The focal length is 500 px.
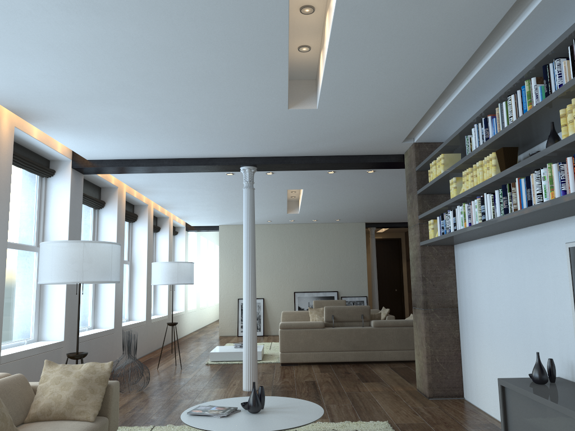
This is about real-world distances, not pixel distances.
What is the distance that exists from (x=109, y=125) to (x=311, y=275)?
9.03 metres

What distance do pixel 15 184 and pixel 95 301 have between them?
286cm

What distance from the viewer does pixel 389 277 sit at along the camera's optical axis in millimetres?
16486

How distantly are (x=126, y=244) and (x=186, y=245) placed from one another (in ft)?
13.7

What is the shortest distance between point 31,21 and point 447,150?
151 inches

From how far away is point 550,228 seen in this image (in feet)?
12.3

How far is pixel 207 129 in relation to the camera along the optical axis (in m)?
5.39

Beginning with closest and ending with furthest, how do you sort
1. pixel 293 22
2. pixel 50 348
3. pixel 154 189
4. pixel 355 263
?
pixel 293 22
pixel 50 348
pixel 154 189
pixel 355 263

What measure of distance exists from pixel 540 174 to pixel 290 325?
569 centimetres

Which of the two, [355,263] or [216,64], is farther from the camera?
[355,263]

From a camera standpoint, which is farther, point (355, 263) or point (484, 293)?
point (355, 263)

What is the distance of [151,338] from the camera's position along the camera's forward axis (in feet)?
33.6

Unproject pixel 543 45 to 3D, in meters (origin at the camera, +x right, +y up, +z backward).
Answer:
(1.86, 1.24, -3.61)

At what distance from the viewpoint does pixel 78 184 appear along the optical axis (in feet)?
22.2

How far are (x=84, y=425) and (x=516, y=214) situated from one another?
3.29 m

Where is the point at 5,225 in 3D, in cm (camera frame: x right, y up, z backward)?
(-282, -10, -497)

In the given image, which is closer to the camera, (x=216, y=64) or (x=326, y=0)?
(x=326, y=0)

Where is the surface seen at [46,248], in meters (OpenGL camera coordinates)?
(-2.10, -0.29, -4.34)

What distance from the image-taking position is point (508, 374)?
449 cm

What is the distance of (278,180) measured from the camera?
806 cm

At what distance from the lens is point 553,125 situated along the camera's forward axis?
10.4 feet

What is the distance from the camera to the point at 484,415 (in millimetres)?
4909

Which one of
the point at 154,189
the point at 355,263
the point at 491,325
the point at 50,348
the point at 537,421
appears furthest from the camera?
the point at 355,263
